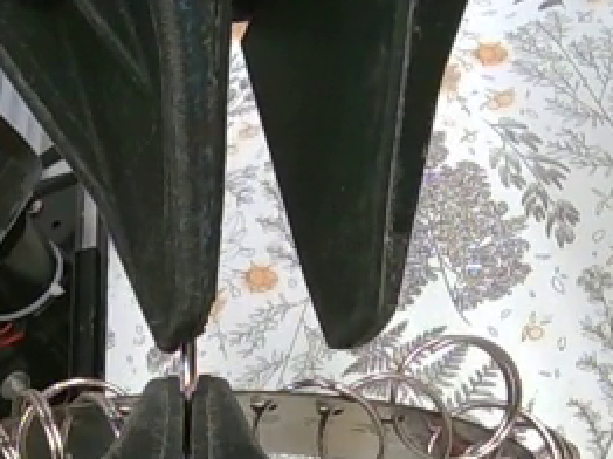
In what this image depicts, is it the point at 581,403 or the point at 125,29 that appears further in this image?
the point at 581,403

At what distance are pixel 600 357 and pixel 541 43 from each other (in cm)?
24.1

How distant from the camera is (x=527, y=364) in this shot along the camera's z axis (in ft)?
1.574

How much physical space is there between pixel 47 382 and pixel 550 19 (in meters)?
0.405

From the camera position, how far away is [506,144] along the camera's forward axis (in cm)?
57.9

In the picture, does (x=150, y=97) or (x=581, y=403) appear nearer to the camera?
(x=150, y=97)

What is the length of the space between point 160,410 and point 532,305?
15.96 inches

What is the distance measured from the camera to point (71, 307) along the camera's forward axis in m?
0.571

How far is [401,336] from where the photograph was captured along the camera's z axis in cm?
50.8

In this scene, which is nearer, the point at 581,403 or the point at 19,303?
the point at 581,403

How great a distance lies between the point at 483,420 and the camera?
0.466m

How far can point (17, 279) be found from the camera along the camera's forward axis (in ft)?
1.791

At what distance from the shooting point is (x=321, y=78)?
153 mm

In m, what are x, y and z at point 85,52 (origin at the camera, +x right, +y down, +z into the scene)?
(-0.038, -0.030, 0.157)

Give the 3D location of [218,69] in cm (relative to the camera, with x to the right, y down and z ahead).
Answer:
(-1.2, -2.2, 12.5)

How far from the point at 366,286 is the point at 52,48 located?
0.228 feet

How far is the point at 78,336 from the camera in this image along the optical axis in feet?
1.826

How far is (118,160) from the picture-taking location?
0.481ft

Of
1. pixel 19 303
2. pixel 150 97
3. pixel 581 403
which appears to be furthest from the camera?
pixel 19 303

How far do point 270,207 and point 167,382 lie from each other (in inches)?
17.97

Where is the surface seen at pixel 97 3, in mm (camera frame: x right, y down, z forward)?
(-34, -36, 146)

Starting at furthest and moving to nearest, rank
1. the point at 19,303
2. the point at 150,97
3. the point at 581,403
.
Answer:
the point at 19,303 → the point at 581,403 → the point at 150,97

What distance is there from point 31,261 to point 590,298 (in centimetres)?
32.1
